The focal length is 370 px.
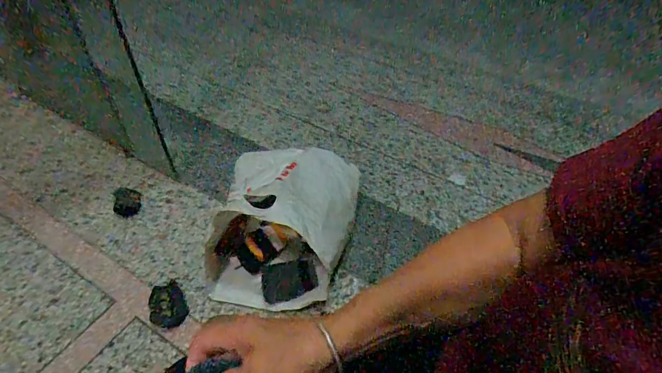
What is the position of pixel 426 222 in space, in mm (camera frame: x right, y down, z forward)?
(275, 104, 1062)

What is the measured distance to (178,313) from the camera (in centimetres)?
85.7

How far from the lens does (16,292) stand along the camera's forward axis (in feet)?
2.881

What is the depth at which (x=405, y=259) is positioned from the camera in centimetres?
99.9

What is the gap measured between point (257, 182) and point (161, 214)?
288 millimetres

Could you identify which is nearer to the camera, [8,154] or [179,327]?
[179,327]

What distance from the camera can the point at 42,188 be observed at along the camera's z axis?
3.605 feet

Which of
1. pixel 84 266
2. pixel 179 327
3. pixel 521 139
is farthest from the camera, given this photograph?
pixel 521 139

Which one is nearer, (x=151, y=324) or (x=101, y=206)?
(x=151, y=324)

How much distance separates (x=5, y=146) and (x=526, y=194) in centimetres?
161.8

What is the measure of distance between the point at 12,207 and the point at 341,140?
0.990 metres

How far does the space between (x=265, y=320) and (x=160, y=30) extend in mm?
1002

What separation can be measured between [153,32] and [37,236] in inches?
25.45

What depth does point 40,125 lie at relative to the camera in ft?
3.882

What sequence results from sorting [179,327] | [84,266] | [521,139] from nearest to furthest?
1. [179,327]
2. [84,266]
3. [521,139]

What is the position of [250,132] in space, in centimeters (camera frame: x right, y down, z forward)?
(-27.6, -18.6, 127.9)

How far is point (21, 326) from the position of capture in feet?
2.718

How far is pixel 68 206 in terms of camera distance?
106.9 centimetres

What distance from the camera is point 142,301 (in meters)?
0.875

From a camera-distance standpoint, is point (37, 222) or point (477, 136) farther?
point (477, 136)

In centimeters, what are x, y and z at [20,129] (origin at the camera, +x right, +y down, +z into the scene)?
(-97.1, -17.9, 116.0)

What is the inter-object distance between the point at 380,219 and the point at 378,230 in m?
0.043

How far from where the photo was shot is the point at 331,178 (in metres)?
1.021
